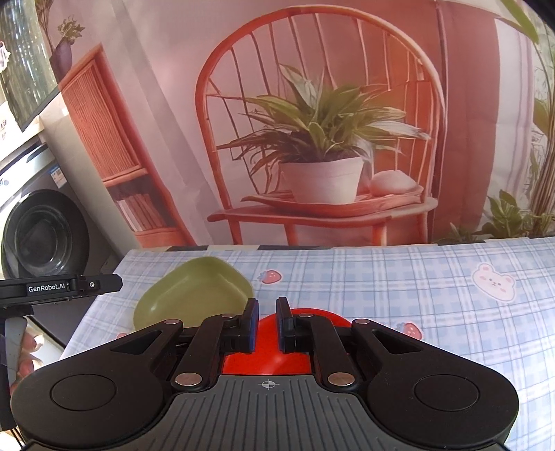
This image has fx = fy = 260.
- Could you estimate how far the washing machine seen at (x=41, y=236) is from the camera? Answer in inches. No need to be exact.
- The depth is 35 in.
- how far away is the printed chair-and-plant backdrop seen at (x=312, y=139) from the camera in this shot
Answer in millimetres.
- Close to 384 mm.
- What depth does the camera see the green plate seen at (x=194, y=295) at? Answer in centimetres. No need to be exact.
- The green plate seen at (x=194, y=295) sits about 33 cm away.
